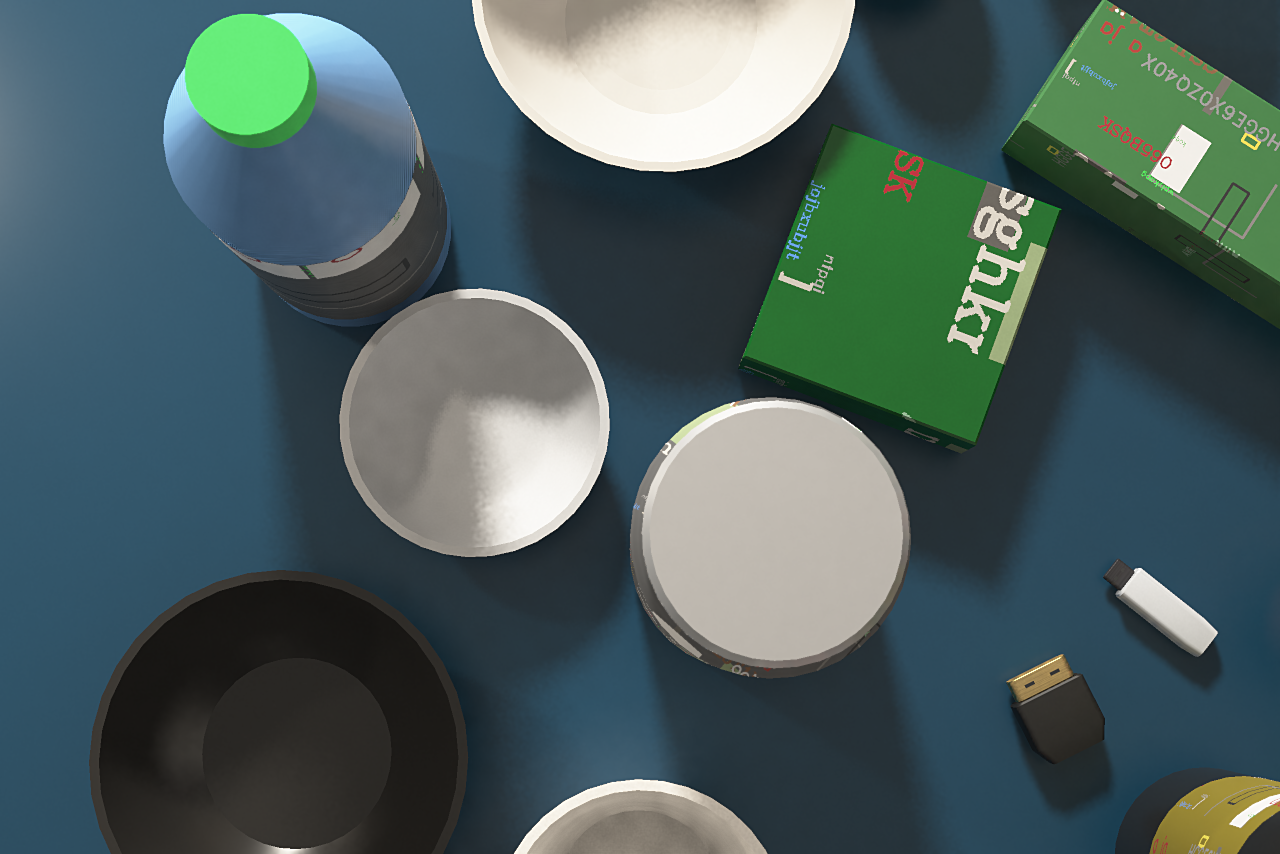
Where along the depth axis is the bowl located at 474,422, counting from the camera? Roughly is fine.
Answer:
64 centimetres.
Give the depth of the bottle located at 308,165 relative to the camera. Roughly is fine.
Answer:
49 centimetres.
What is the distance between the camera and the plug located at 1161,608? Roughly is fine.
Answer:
63 centimetres.
